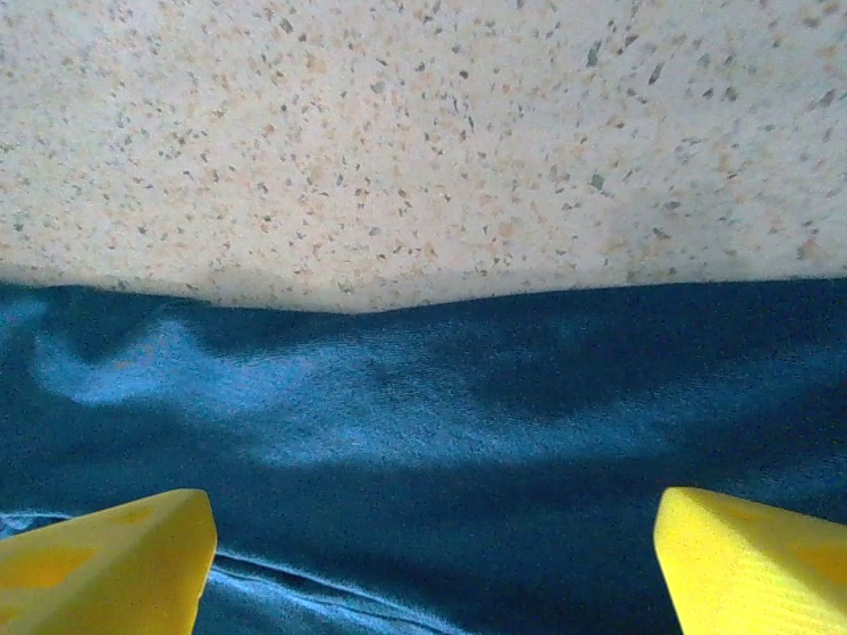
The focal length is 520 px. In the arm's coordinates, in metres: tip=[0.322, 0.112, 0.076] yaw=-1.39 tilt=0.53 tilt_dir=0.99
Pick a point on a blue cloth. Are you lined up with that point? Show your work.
Blue cloth: at (437, 437)
Where the gripper would land: (514, 422)
Offset right in the image ~ -0.024 m
Offset up in the image ~ -0.007 m
Image right, in the arm's axes = (cos(yaw), sin(yaw)) = (cos(-1.39), sin(-1.39)) = (0.180, -0.984)
Image up, in the arm's axes = (-sin(yaw), cos(yaw)) = (0.984, 0.180)
Move = offset right * image right + offset up * image up = -0.024 * (0.180, -0.984) + (-0.007) * (0.984, 0.180) = (-0.011, 0.022) m
Target = tip + move = (0.322, 0.112) + (-0.011, 0.022) = (0.311, 0.134) m
Distance to move = sqrt((-0.011)**2 + 0.022**2) = 0.025 m
Lined up (within 0.02 m)? 0.025 >= 0.02, so no
